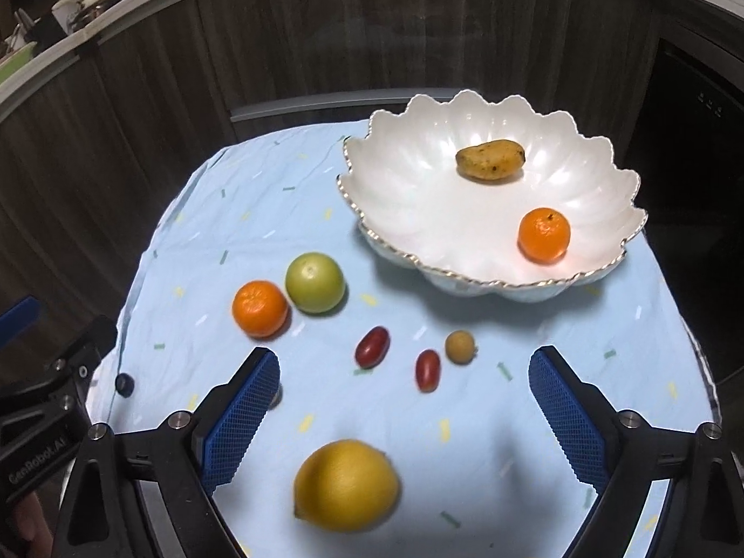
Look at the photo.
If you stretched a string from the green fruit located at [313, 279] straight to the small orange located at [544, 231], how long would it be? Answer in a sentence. I get 18.7 cm.
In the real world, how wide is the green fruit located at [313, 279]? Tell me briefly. Around 4.4 cm, I'd say.
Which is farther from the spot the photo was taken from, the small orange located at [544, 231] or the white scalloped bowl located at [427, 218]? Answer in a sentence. I'd go with the white scalloped bowl.
